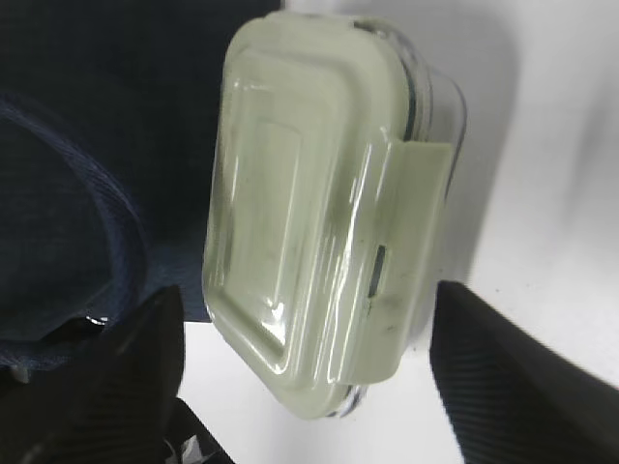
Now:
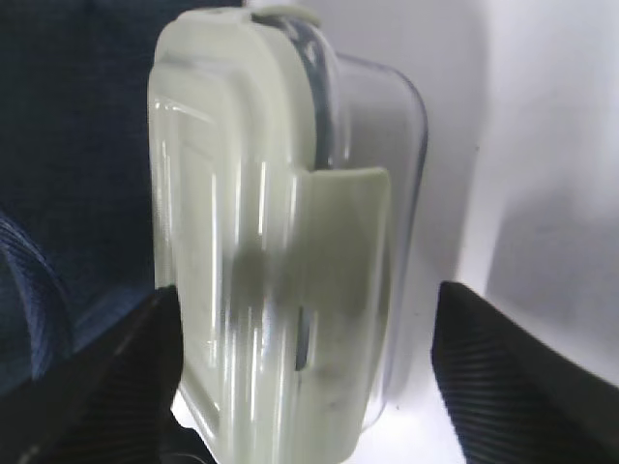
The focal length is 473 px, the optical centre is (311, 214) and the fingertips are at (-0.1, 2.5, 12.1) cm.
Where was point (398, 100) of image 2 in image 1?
[446, 98]
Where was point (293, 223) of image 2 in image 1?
[385, 180]
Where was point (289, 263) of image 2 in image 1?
[378, 211]
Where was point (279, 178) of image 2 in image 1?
[376, 145]
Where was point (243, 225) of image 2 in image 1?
[336, 182]
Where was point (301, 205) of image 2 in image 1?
[393, 166]
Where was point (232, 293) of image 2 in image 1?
[315, 238]
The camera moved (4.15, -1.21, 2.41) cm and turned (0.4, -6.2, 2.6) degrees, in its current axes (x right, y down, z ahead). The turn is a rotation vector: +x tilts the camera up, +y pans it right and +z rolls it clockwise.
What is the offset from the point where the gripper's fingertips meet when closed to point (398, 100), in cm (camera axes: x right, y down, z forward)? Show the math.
Same point in image 1: (446, 98)
Lens distortion: small
Without the rotation = (446, 98) rotated by (-0.4, 6.2, -2.6) degrees = (497, 90)
Shift in x = 497 - 398 = 99 px
Pixels from centre = 497 - 311 = 186 px
Depth = (focal length * move right - pixels from centre * move ahead) / shift = (473 * 4.15 - 186 * 2.41) / 99 = (1962.95 - 448.26) / 99 = 1514.69 / 99 = 15.3 cm
Right of the camera = (x - centre x) * depth / focal length = (398 - 311) * 15.3 / 473 = 2.8 cm
Down from the camera = (y - centre y) * depth / focal length = (100 - 214) * 15.3 / 473 = -3.7 cm
From the fingertips = (right, down, depth) - fingertips = (2.8, -3.7, 15.3) - (-0.1, 2.5, 12.1) = (2.9, -6.2, 3.2) cm
If I closed now, would that point be between the fingertips? no
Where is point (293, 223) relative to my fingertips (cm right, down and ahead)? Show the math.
Same point in image 1: (385, 180)
Lens distortion: small
Without the rotation = (385, 180) rotated by (-0.4, 6.2, -2.6) degrees = (437, 178)
Shift in x = 437 - 293 = 144 px
Pixels from centre = 437 - 311 = 126 px
Depth = (focal length * move right - pixels from centre * move ahead) / shift = (473 * 4.15 - 126 * 2.41) / 144 = (1962.95 - 303.66) / 144 = 1659.29 / 144 = 11.5 cm
Right of the camera = (x - centre x) * depth / focal length = (293 - 311) * 11.5 / 473 = -0.4 cm
Down from the camera = (y - centre y) * depth / focal length = (223 - 214) * 11.5 / 473 = 0.2 cm
From the fingertips = (right, down, depth) - fingertips = (-0.4, 0.2, 11.5) - (-0.1, 2.5, 12.1) = (-0.3, -2.3, -0.6) cm
If I closed now, would that point be between the fingertips? no
